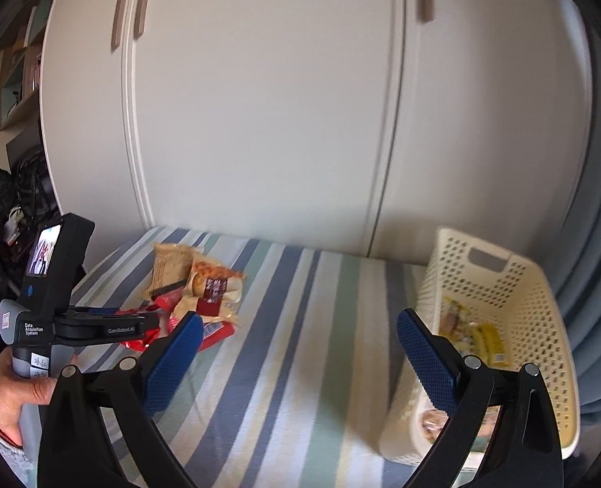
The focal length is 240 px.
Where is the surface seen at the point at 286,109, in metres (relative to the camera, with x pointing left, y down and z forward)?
(0.019, -0.180, 0.290)

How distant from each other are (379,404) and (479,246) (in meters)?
0.24

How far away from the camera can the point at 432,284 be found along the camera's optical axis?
0.718 feet

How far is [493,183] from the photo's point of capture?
0.29m

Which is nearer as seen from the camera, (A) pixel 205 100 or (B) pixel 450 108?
(B) pixel 450 108

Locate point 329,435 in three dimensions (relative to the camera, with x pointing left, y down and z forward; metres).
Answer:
(-0.027, 0.181, 0.176)

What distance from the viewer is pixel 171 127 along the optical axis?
0.32m

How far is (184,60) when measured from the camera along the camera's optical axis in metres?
0.26

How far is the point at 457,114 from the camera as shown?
0.805ft

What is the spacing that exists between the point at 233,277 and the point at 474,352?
336mm

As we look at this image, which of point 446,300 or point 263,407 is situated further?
point 446,300

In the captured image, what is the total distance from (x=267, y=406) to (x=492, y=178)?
0.43m

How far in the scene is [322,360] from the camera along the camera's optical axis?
0.25m

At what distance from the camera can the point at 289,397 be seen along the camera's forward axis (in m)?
0.21

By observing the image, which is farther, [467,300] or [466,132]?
[467,300]

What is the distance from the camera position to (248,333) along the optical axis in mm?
270

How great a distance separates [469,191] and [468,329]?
205mm

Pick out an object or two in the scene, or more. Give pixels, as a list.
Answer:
- cream perforated plastic basket (538, 298)
